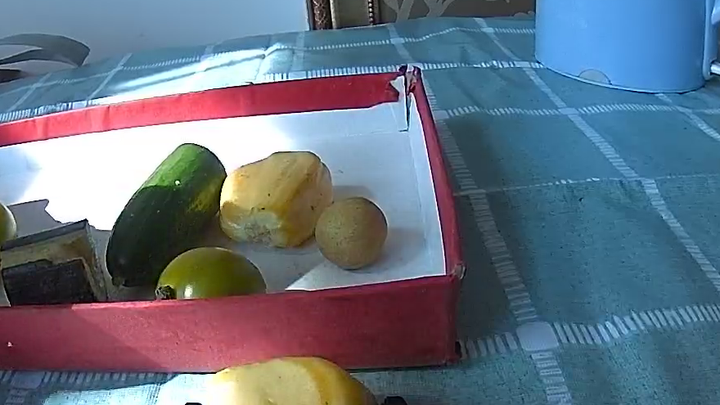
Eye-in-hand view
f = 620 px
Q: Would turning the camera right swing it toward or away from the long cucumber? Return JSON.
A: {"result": "away from"}
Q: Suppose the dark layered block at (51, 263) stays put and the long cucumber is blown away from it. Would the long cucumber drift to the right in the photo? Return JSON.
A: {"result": "yes"}
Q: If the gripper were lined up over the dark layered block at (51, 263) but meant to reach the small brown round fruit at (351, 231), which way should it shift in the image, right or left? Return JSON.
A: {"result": "right"}
